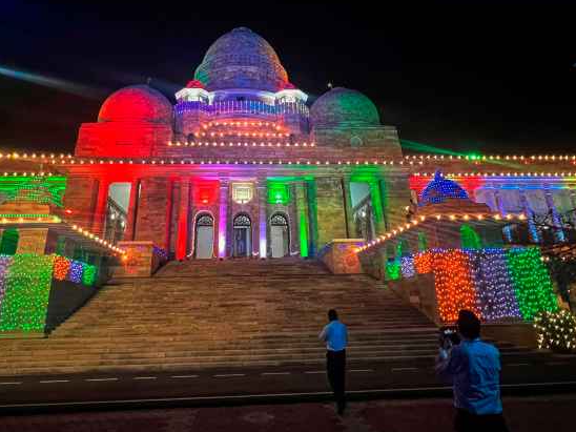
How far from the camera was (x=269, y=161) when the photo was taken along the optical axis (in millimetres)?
25417

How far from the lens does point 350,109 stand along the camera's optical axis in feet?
98.6

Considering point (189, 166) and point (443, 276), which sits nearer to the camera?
point (443, 276)

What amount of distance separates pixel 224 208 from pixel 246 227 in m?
2.09

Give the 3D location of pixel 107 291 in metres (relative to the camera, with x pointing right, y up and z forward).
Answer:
(-7.01, -2.88, 15.09)

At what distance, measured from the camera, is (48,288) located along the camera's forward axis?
11.8m

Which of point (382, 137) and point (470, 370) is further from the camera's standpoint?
point (382, 137)

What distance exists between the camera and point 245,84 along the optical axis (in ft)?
110

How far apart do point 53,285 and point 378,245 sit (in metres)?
12.5

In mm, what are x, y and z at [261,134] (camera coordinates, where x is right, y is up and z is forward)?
(-2097, 6323, 29367)

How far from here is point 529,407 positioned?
6675mm

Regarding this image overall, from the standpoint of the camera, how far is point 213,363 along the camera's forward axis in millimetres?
10286

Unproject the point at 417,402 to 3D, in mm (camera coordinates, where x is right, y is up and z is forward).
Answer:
(2131, -3054, 6970)

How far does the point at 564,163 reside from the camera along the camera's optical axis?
1113 inches

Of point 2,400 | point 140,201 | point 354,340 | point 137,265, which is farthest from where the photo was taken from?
point 140,201

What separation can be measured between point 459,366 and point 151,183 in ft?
77.7

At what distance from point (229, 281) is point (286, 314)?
13.6 ft

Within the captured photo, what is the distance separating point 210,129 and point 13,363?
22.3 meters

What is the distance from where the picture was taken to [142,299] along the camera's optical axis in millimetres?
14441

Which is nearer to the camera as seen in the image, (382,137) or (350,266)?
(350,266)

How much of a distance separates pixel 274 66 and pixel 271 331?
29.6m

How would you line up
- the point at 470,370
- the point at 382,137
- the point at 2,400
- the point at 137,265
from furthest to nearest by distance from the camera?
1. the point at 382,137
2. the point at 137,265
3. the point at 2,400
4. the point at 470,370

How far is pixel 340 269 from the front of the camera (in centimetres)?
1855
